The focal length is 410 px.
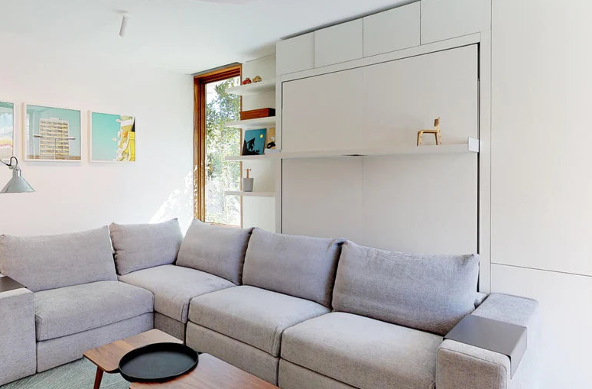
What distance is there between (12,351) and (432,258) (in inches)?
103

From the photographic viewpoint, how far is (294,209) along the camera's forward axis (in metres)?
3.70

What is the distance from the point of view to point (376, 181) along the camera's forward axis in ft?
10.5

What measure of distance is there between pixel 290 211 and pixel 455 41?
181 centimetres

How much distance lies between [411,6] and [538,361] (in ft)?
7.76

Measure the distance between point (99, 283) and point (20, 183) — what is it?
100 cm

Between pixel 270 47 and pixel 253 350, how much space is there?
2.77 meters

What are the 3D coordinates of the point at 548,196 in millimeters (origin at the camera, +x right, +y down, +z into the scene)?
(1453, 13, 2556)

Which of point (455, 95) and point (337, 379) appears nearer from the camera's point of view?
point (337, 379)

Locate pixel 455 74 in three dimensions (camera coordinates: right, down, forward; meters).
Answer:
(1.03, -0.79, 2.85)

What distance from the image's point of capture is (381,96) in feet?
10.3

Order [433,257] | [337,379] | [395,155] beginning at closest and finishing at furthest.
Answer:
[337,379]
[433,257]
[395,155]

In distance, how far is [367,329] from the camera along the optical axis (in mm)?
2381

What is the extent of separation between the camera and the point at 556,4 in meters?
2.53

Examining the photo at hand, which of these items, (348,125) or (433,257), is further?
(348,125)

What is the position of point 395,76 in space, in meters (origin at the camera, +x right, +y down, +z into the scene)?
(0.71, -0.84, 3.08)

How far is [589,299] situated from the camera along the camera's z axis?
96.0 inches

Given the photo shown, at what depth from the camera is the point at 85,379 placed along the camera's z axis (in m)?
2.47

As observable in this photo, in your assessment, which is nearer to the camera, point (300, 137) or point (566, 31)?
point (566, 31)

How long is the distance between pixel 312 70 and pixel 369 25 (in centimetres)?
58

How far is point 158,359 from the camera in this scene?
210 cm

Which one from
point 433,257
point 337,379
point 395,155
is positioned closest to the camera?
point 337,379

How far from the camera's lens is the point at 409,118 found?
9.93ft
